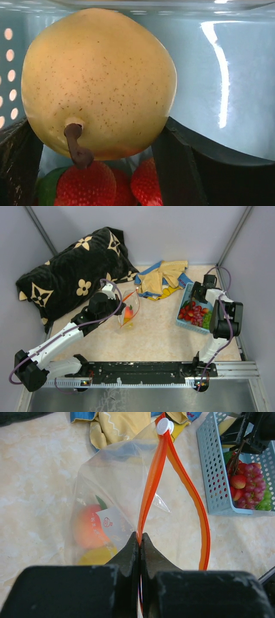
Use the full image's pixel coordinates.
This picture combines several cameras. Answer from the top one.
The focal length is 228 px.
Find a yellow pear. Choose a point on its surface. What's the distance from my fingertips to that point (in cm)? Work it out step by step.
Where the fingertips would meet: pixel (99, 110), depth ~ 14.9 cm
Yellow pear: pixel (99, 77), depth ~ 8.7 cm
Ahead = object depth - fingertip depth = 8.7 - 14.9 = -6.2 cm
Right of the fingertips ~ 0.2 cm
Down from the fingertips ~ -2.1 cm
Distance = sqrt(ahead**2 + right**2 + down**2) = sqrt((-6.2)**2 + 0.2**2 + (-2.1)**2) = 6.5 cm
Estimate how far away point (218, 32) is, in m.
0.148
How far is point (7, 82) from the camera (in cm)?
15.9
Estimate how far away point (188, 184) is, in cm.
8.0
